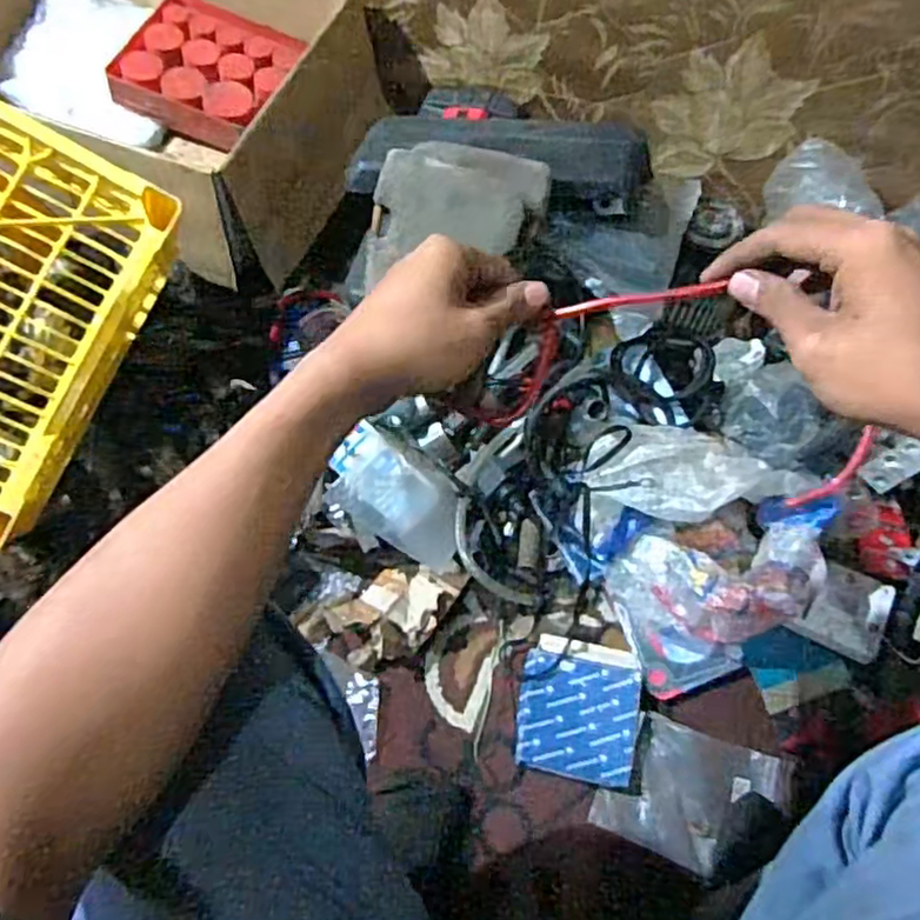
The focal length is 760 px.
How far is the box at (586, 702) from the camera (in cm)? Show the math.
Endpoints: (591, 643), (566, 779)
Physical size ≈ 13.6 cm
Size in pixels = √((591 − 566)² + (779 − 643)²) = 138 px
Depth = focal length × physical size / size in pixels = 760 × 13.6 / 138 = 74.9 cm
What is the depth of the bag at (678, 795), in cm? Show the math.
Endpoints: (640, 737), (789, 810)
Physical size ≈ 15.8 cm
Size in pixels = √((789 − 640)² + (810 − 737)²) = 166 px
Depth = focal length × physical size / size in pixels = 760 × 15.8 / 166 = 72.3 cm
